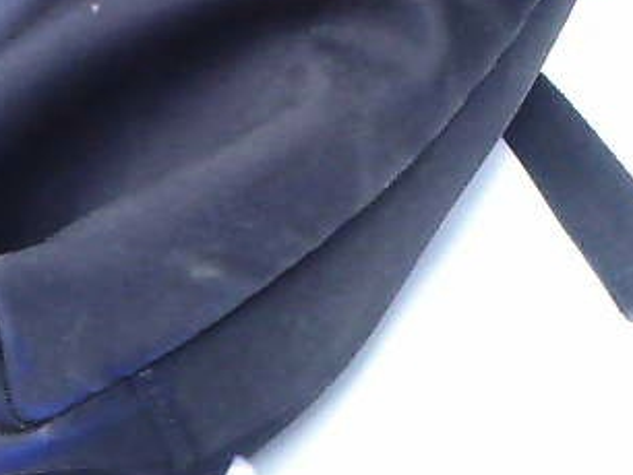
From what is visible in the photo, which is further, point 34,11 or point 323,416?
point 323,416

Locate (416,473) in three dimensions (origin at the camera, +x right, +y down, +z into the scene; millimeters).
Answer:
(26, 61, 253)

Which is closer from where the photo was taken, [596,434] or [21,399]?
[21,399]

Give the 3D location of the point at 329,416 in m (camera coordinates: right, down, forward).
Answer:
(0.004, 0.049, 0.268)

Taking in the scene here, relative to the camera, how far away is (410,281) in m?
0.294

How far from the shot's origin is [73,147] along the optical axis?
17.9 centimetres

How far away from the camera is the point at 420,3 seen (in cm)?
17.9

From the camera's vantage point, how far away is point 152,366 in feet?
0.572

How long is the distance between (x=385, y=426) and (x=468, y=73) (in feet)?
0.374

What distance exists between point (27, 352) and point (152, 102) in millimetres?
51

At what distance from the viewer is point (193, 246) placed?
166 mm

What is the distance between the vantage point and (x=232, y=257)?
168mm

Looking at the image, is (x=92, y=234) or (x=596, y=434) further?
(x=596, y=434)

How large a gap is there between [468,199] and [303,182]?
15.4 cm

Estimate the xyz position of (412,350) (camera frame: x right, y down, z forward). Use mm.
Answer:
(28, 32, 278)

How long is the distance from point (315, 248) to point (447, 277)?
12.0 cm

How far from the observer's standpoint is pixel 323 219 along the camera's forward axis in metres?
0.172

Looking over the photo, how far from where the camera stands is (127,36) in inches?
6.85

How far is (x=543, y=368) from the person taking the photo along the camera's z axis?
268 millimetres

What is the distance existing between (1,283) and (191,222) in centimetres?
3.5

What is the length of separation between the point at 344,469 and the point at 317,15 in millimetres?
132
